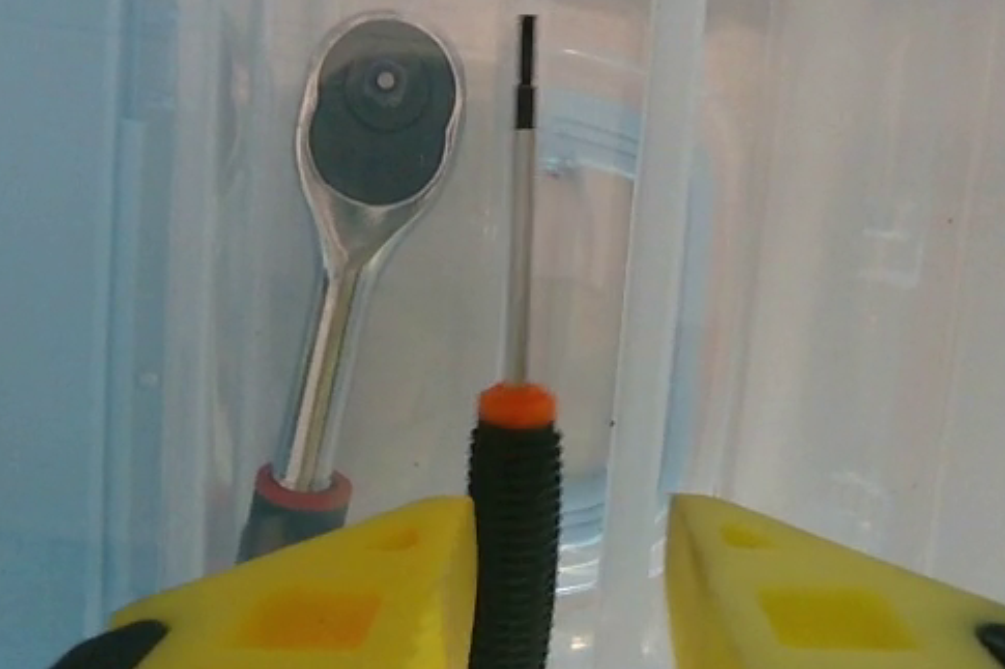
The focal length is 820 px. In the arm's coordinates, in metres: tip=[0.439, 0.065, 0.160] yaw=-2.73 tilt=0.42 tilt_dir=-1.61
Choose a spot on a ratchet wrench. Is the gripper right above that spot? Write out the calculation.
Ratchet wrench: pixel (347, 288)
Going straight down, the gripper lands at: (550, 490)
Offset right in the picture ~ -0.028 m
Offset up in the picture ~ 0.022 m
Picture right, in the arm's axes = (cos(yaw), sin(yaw)) = (cos(-2.73), sin(-2.73)) = (-0.916, -0.400)
Picture up, in the arm's axes = (-sin(yaw), cos(yaw)) = (0.400, -0.916)
Move = offset right * picture right + offset up * picture up = -0.028 * (-0.916, -0.400) + 0.022 * (0.400, -0.916) = (0.034, -0.009) m
Target = tip + move = (0.439, 0.065) + (0.034, -0.009) = (0.473, 0.056) m
Length of the move = sqrt(0.034**2 + (-0.009)**2) = 0.035 m
Lined up (within 0.02 m)? 0.035 >= 0.02, so no
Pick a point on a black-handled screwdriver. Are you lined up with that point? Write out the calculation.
Black-handled screwdriver: pixel (517, 558)
Going straight down, the gripper lands at: (550, 490)
Offset right in the picture ~ -0.005 m
Offset up in the picture ~ -0.008 m
Picture right, in the arm's axes = (cos(yaw), sin(yaw)) = (cos(-2.73), sin(-2.73)) = (-0.916, -0.400)
Picture up, in the arm's axes = (-sin(yaw), cos(yaw)) = (0.400, -0.916)
Move = offset right * picture right + offset up * picture up = -0.005 * (-0.916, -0.400) + (-0.008) * (0.400, -0.916) = (0.001, 0.009) m
Target = tip + move = (0.439, 0.065) + (0.001, 0.009) = (0.440, 0.074) m
Length of the move = sqrt(0.001**2 + 0.009**2) = 0.009 m
Lined up (within 0.02 m)? 0.009 < 0.02, so yes
